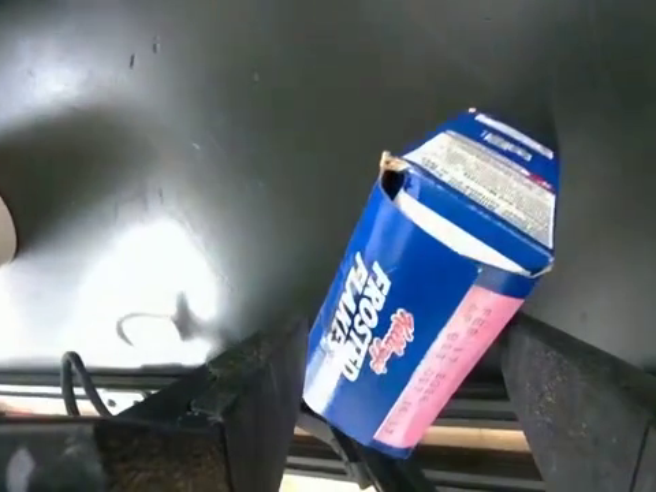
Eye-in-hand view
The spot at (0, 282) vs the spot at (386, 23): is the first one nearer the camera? no
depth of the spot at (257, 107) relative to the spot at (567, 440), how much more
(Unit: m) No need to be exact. 0.16
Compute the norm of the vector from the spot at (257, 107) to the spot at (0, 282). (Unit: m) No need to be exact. 0.32
